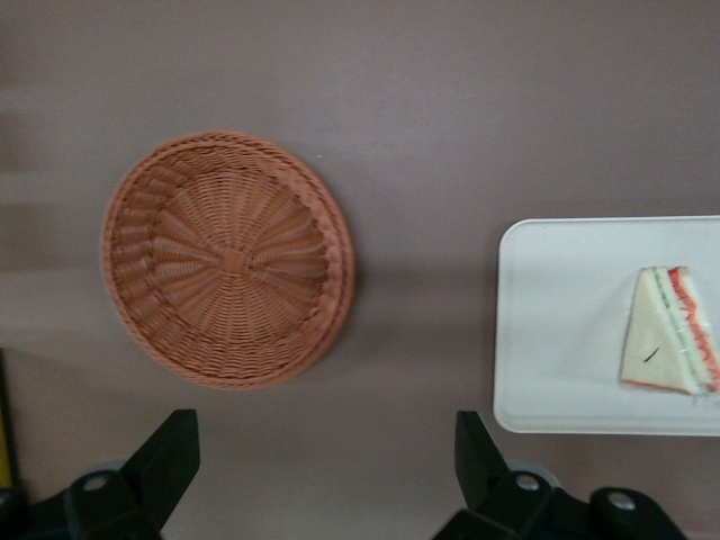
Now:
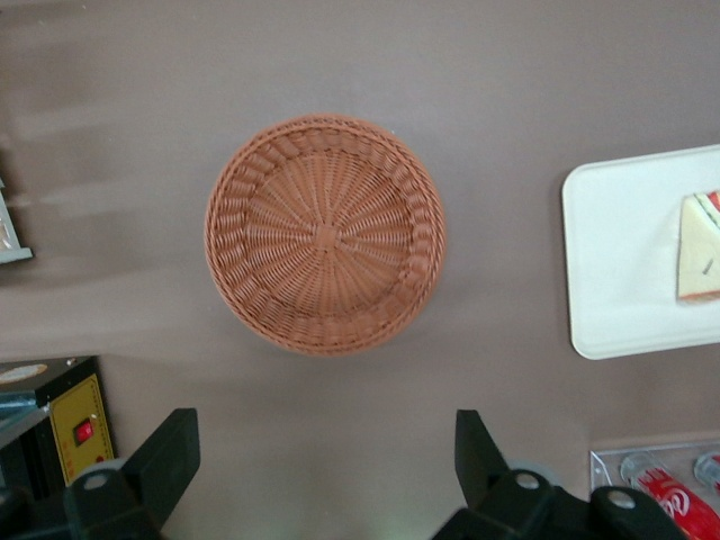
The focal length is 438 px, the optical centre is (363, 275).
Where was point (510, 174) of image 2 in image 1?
[444, 218]
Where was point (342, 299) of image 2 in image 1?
[248, 329]
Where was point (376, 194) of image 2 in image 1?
[291, 223]
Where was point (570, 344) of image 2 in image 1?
[492, 412]
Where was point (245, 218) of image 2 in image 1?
[154, 230]
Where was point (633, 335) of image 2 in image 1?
[565, 413]
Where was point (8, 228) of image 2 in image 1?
out of view
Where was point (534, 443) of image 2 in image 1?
[443, 510]
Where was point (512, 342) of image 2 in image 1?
[429, 400]
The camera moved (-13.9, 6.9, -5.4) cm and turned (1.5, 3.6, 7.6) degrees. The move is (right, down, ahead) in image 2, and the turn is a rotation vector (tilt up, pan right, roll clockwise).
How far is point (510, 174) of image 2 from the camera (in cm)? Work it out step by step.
Match in image 1: (444, 218)
Lens distortion: small
With the camera's turn undone = (444, 218) rotated by (-1.5, -3.6, -7.6) degrees = (408, 222)
Parallax in x = 408 - 510 = -102 px
Pixels from centre = 408 - 363 = 45 px
Depth = (focal length * move right - pixels from centre * move ahead) / parallax = (438 * (-13.9) - 45 * (-5.4)) / (-102) = (-6088.2 - (-243)) / (-102) = -5845.2 / (-102) = 57.3 cm
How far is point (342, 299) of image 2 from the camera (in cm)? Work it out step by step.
Match in image 1: (248, 329)
Lens distortion: small
With the camera's turn undone = (248, 329) rotated by (-1.5, -3.6, -7.6) degrees = (227, 359)
Parallax in x = 227 - 342 = -115 px
Pixels from centre = 227 - 363 = -136 px
Depth = (focal length * move right - pixels from centre * move ahead) / parallax = (438 * (-13.9) - (-136) * (-5.4)) / (-115) = (-6088.2 - 734.4) / (-115) = -6822.6 / (-115) = 59.3 cm
